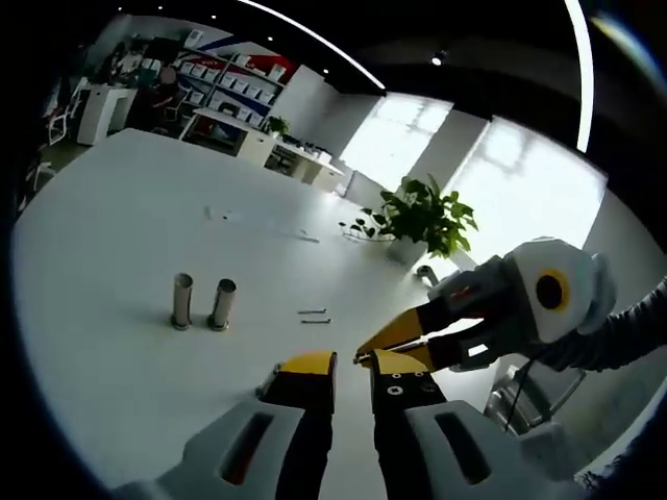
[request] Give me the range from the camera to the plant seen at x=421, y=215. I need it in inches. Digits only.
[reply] 30.7
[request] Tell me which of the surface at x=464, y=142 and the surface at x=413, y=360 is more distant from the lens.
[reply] surface at x=464, y=142
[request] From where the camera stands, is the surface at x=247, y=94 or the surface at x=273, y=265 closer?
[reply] surface at x=273, y=265
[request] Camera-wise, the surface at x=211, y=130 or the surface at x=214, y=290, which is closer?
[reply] surface at x=214, y=290
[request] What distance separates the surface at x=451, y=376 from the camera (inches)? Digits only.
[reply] 15.1
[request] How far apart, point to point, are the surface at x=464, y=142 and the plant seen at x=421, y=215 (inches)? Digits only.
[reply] 95.7
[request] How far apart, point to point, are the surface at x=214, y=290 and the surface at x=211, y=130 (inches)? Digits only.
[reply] 195.7
